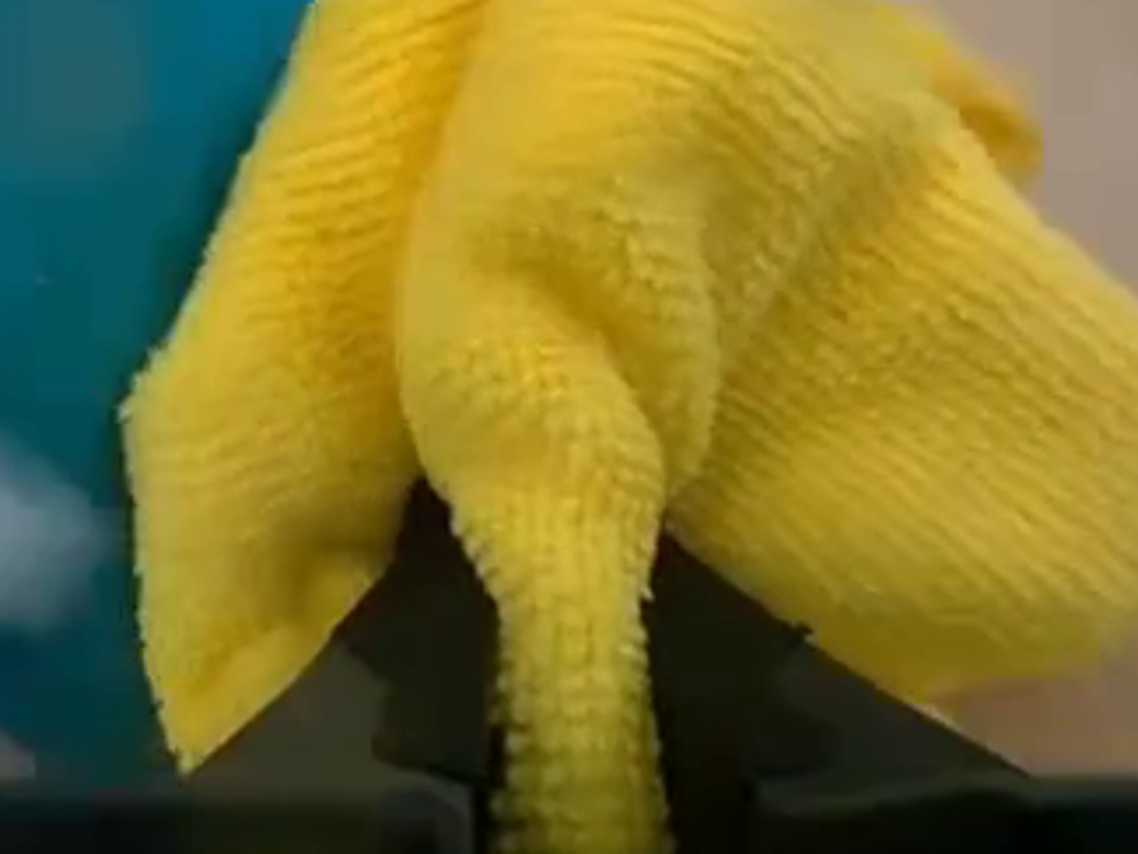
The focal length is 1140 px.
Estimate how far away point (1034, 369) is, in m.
0.103
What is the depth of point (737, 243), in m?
0.100
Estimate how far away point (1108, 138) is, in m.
0.158
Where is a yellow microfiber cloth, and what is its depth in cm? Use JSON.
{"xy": [642, 281], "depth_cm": 9.3}
